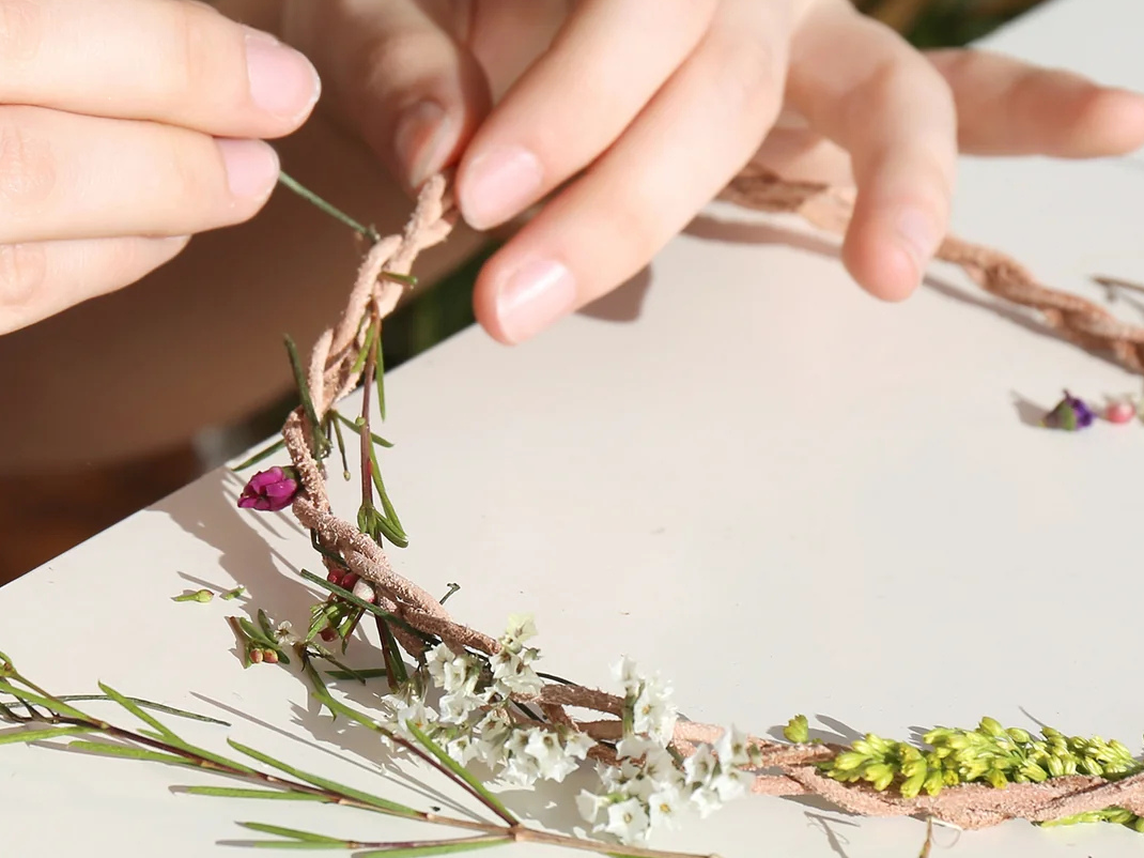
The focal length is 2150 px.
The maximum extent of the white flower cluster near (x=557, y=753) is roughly four centimetres.
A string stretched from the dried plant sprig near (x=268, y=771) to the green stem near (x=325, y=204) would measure eight centimetres.
